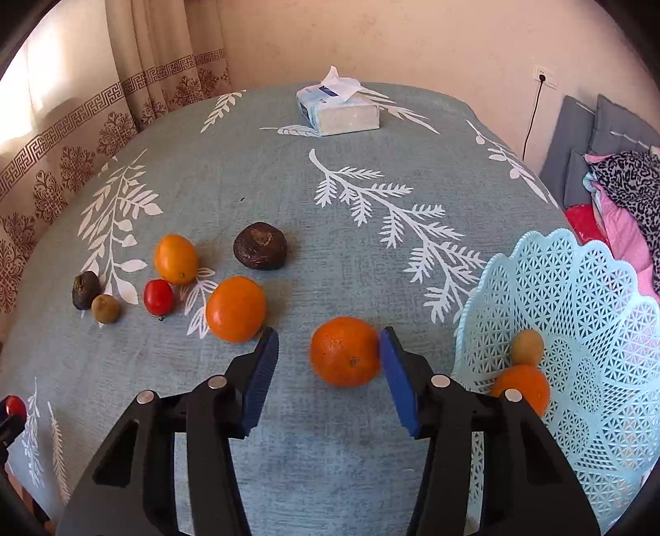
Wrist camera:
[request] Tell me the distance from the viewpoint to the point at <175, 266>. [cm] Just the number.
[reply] 16.5
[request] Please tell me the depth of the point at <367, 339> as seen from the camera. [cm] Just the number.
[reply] 12.3
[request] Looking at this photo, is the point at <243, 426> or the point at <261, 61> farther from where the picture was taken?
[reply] point at <261, 61>
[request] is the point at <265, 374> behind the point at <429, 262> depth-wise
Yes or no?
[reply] No.
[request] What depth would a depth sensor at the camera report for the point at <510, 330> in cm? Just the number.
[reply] 12.7
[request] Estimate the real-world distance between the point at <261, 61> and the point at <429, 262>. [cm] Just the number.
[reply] 116.6
